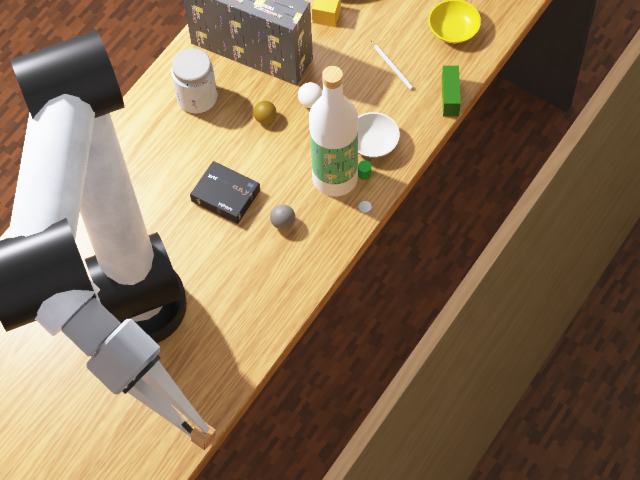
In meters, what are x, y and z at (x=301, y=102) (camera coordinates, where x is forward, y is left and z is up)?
(2.432, 0.031, 0.234)

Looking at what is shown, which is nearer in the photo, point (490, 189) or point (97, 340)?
point (97, 340)

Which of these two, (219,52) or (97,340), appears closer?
(97,340)

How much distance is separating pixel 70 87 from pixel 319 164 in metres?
0.567

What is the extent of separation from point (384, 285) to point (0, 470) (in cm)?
107.6

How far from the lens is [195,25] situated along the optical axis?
2.460 m

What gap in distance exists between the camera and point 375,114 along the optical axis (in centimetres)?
241.2

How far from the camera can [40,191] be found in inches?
70.27

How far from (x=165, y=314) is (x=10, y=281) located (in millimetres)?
527

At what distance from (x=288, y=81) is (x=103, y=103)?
26.10 inches

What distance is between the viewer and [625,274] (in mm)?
3005

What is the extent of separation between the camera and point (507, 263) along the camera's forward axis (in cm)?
193.1

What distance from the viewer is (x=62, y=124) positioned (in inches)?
71.59

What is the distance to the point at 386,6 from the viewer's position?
8.363 ft

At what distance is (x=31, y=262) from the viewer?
1.738 metres

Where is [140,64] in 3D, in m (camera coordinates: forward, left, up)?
(3.282, 0.412, 0.403)

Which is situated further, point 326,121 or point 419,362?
point 326,121
